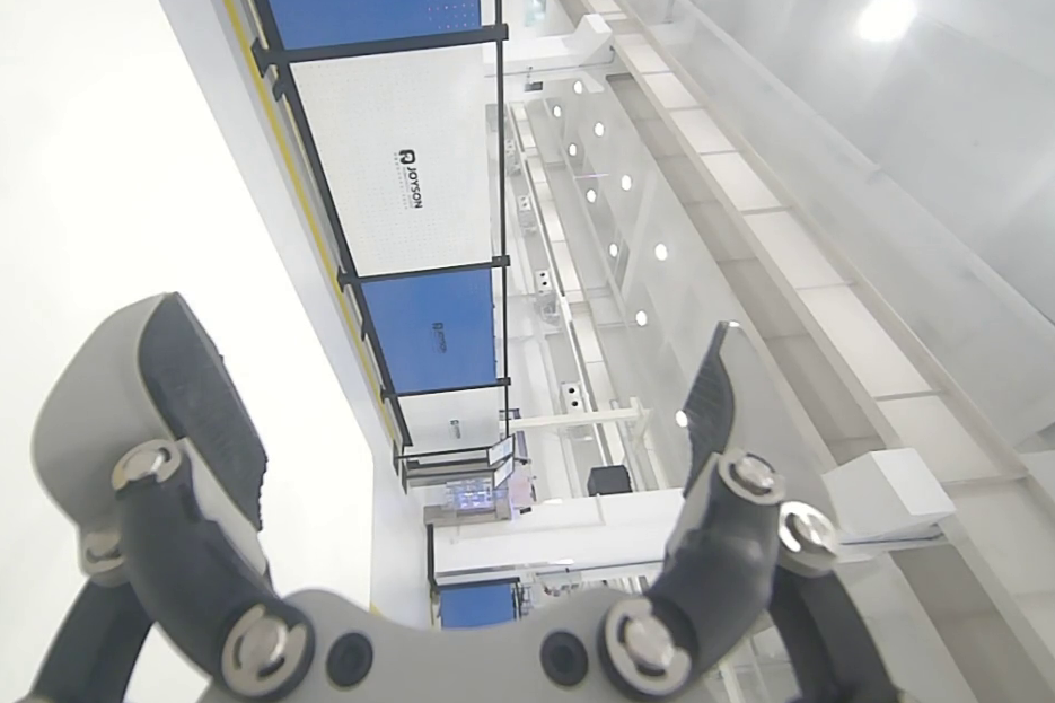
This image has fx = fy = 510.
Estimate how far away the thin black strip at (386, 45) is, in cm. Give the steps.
Actual size ≈ 99.1 cm
Edge pixels: (266, 59), (507, 31)
Size in pixels = sqrt((507 - 266)^2 + (59 - 31)^2) = 243 px
Distance = focal length * actual size / size in pixels = 510 * 99.1 / 243 = 208.0 cm
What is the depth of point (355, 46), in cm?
211.3
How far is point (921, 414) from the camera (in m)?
3.140
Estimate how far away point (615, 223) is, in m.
6.395
